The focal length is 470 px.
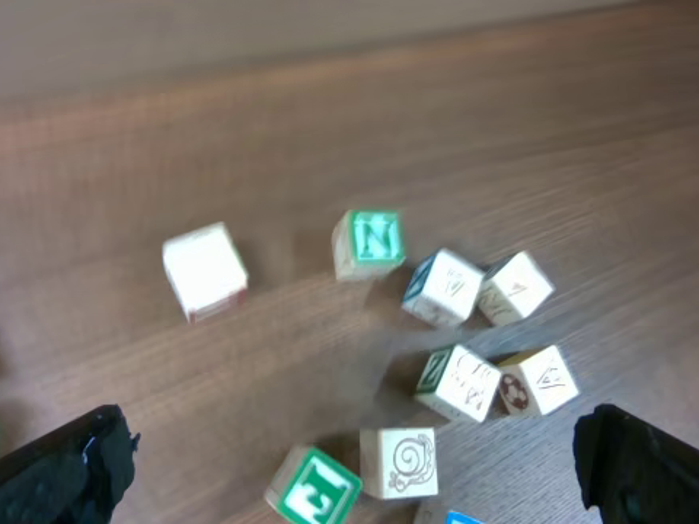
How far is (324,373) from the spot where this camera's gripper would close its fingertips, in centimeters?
16.1

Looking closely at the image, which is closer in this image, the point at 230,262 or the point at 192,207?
the point at 230,262

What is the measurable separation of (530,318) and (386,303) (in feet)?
0.331

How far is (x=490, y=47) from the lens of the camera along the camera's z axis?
1.229 ft

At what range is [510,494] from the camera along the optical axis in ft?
0.865

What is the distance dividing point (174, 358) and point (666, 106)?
0.461 metres

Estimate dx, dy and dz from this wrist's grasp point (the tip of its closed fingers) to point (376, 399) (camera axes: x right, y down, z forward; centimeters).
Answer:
(1.4, 4.1, 16.3)

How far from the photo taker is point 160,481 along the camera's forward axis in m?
0.216

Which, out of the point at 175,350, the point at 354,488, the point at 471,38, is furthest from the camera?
the point at 471,38

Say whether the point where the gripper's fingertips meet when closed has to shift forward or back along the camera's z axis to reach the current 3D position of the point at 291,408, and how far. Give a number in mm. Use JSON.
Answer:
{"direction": "forward", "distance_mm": 148}

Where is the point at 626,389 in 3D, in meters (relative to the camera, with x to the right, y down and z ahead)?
(0.186, 0.085, 0.310)

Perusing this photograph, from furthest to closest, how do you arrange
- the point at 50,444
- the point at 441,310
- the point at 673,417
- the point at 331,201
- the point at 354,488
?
the point at 673,417
the point at 331,201
the point at 441,310
the point at 354,488
the point at 50,444

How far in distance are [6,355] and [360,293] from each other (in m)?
0.173

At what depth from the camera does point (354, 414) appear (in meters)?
0.252

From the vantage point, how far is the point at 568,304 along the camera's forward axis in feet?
1.041

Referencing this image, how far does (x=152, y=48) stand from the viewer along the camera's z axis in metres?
0.255

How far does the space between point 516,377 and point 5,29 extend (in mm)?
304

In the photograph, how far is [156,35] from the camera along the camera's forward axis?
25.3 centimetres

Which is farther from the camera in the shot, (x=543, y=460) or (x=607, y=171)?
(x=607, y=171)

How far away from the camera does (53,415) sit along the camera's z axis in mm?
212

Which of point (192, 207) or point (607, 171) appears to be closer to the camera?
point (192, 207)

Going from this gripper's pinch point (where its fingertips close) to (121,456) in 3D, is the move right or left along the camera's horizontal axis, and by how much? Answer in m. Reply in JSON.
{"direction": "left", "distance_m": 0.046}

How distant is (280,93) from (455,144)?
0.409ft

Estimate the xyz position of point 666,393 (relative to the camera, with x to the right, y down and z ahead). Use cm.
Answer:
(21.9, 9.1, 31.9)

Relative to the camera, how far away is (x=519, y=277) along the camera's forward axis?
0.276m

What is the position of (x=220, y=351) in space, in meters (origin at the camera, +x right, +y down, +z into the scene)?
(-0.065, 0.046, 0.242)

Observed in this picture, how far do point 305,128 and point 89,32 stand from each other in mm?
123
